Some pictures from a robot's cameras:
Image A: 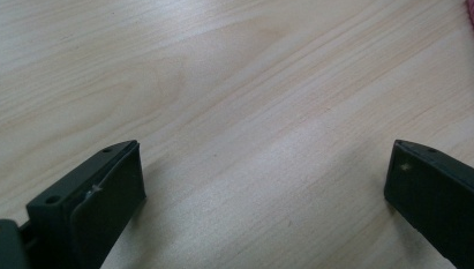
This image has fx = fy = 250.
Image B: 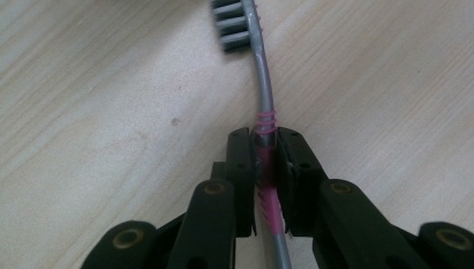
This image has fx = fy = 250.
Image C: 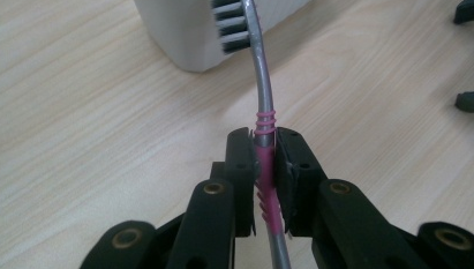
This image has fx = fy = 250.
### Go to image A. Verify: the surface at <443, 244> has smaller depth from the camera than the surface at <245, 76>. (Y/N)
Y

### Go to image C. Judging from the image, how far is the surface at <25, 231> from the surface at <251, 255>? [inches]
About 5.4 inches, straight-line.

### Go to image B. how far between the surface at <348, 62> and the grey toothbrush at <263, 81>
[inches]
Estimated: 1.6 inches.

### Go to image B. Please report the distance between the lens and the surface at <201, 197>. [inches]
Its depth is about 2.6 inches.

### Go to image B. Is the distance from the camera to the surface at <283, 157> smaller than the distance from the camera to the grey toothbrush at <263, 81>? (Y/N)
Y

